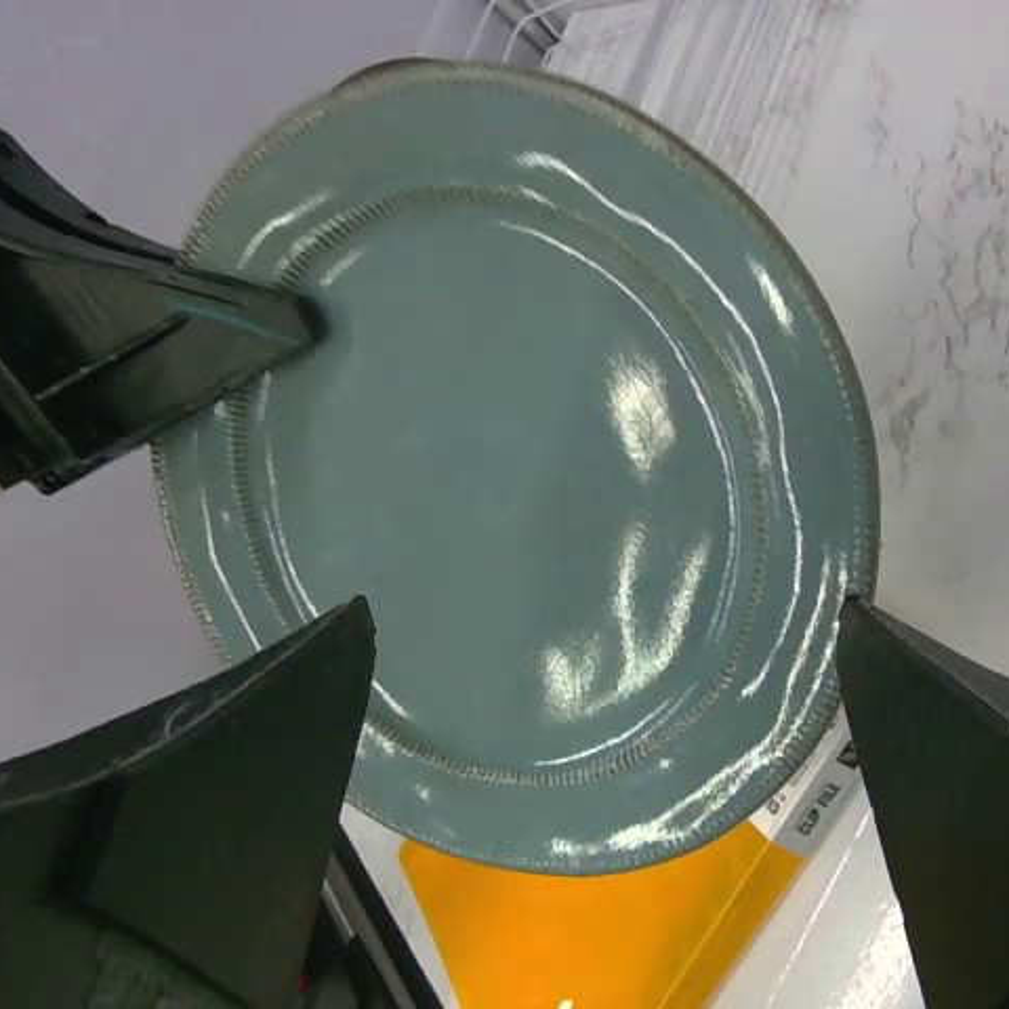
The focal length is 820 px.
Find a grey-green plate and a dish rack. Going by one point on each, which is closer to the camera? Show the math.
Grey-green plate: pixel (572, 431), depth ≈ 20.8 cm
Dish rack: pixel (728, 72), depth ≈ 57.8 cm
Comparison: 20.8 < 57.8
Answer: grey-green plate
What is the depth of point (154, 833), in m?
0.079
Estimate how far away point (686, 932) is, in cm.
39.9
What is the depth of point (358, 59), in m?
0.717
